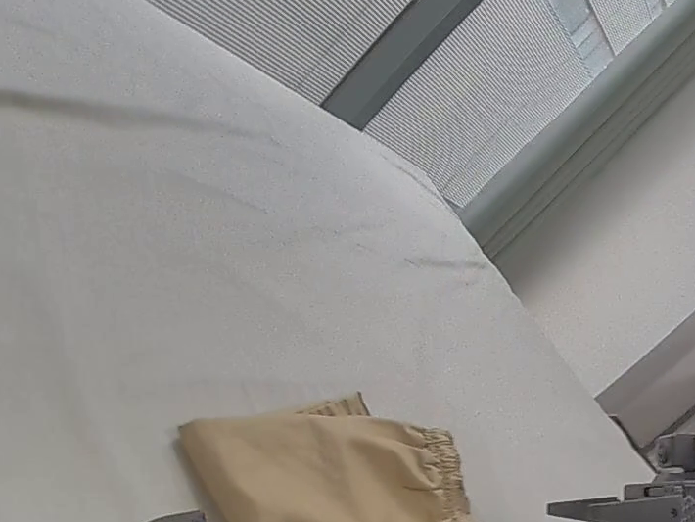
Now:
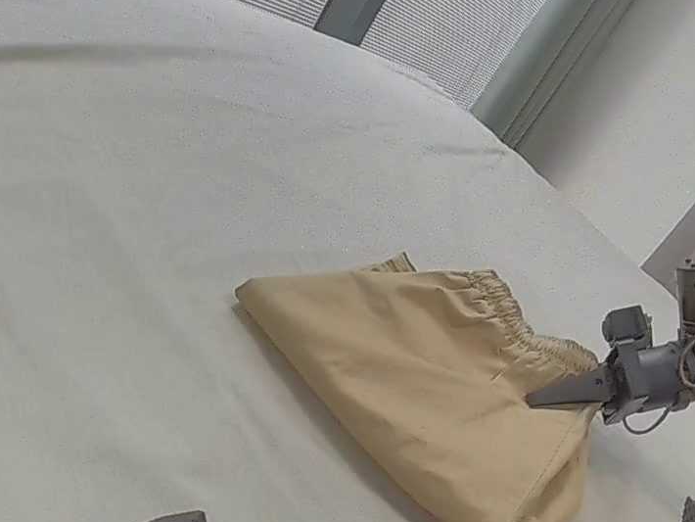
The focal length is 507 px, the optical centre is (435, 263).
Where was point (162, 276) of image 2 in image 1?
[106, 398]
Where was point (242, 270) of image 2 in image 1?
[189, 400]
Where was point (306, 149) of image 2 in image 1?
[285, 251]
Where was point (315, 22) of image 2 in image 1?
[324, 98]
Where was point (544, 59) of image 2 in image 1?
[540, 172]
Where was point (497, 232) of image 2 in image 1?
[462, 362]
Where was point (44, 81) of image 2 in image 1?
[30, 136]
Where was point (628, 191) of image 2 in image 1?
[600, 315]
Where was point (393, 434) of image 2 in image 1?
out of view
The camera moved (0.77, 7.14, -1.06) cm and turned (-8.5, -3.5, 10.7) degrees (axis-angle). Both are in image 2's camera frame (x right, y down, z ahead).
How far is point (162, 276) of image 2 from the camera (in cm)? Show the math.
In image 1: (106, 398)
Lens distortion: too large to triangulate
Depth by eye ≈ 32.9 cm
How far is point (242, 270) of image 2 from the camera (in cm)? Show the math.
In image 1: (189, 400)
Lens distortion: too large to triangulate
Depth by eye ≈ 38.4 cm
